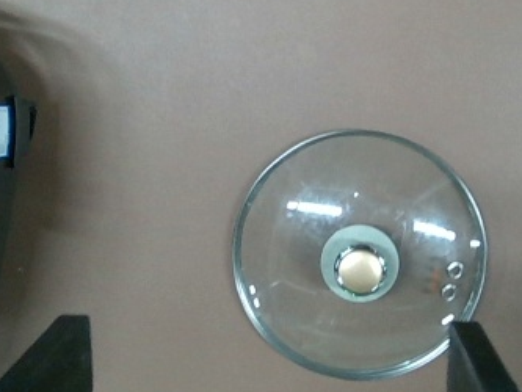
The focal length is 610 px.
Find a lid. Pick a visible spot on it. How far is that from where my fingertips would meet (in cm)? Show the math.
Where the fingertips would meet: pixel (270, 354), depth: about 16.4 cm
Lid: pixel (361, 234), depth: about 54.4 cm
Ahead = object depth - fingertip depth = 54.4 - 16.4 = 38.0 cm
Right of the fingertips: about 5.7 cm
Down from the fingertips: about 3.6 cm
Straight-line distance = sqrt(ahead^2 + right^2 + down^2) = sqrt(38.0^2 + 5.7^2 + 3.6^2) = 38.6 cm
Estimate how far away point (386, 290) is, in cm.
54.7
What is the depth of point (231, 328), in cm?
59.2
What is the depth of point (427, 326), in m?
0.580
